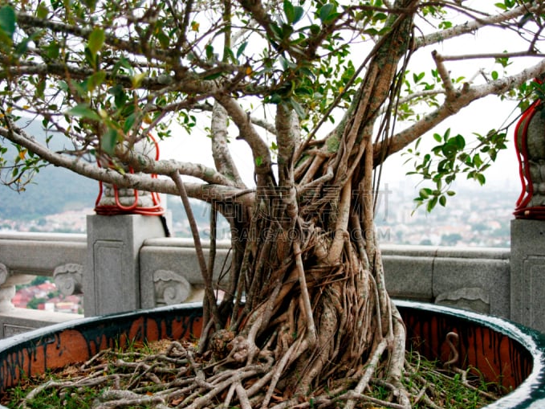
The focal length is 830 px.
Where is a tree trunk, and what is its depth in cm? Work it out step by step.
Pixel: (319, 259)
Endpoints: (293, 398), (402, 15)
Span in the image = sqrt((402 - 293)**2 + (398 - 15)**2) = 398 px
Physical span ~ 70.7 cm
Depth = focal length * physical span / span in the image = 830 * 70.7 / 398 = 147.4 cm
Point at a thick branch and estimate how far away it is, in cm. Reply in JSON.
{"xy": [461, 104], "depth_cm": 149.2}
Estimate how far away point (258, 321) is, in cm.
145.2
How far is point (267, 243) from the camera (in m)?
1.470
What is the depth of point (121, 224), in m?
2.428
